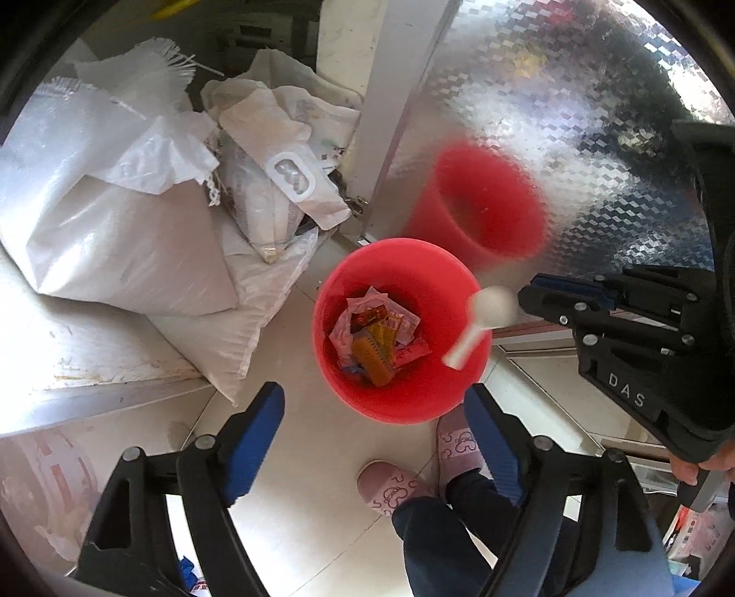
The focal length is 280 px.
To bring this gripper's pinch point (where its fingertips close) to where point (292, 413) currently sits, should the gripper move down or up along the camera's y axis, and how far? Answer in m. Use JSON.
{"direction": "down", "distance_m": 0.172}

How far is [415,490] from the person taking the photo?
484 mm

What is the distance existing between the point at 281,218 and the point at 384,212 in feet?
0.478

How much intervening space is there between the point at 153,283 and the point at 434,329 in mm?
418

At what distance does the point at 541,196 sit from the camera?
0.657 ft

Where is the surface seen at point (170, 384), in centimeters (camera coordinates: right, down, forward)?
(-23.4, 8.8, 25.5)

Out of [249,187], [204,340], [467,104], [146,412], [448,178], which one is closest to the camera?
[467,104]

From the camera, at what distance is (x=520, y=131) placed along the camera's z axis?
16.0 centimetres

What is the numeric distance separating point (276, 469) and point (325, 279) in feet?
1.350

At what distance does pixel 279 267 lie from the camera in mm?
402

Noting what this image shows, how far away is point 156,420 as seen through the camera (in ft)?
1.427

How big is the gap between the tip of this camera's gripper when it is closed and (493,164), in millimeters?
208

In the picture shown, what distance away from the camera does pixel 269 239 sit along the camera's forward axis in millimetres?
372

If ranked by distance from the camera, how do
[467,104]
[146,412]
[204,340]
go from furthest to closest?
1. [146,412]
2. [204,340]
3. [467,104]

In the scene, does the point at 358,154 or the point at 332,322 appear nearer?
the point at 358,154

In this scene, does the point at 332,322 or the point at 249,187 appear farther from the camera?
the point at 332,322

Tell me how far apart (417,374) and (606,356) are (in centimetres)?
39.3

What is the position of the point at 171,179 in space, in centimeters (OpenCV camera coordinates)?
(-13.9, -8.9, 14.2)

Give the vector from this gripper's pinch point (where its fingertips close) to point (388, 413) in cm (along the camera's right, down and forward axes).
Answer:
(2.0, 9.6, 20.0)

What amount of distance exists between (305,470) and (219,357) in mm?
307

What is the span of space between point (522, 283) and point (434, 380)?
7.43 inches

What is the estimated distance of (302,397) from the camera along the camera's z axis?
1.712 ft

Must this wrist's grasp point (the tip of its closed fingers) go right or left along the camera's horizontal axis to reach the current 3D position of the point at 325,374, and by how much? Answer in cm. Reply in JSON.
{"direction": "left", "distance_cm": 5.0}

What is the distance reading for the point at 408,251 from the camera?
35.5cm

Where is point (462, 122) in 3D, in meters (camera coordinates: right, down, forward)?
(0.075, -0.155, 0.188)

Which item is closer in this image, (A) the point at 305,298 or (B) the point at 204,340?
(B) the point at 204,340

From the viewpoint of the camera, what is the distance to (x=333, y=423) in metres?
0.524
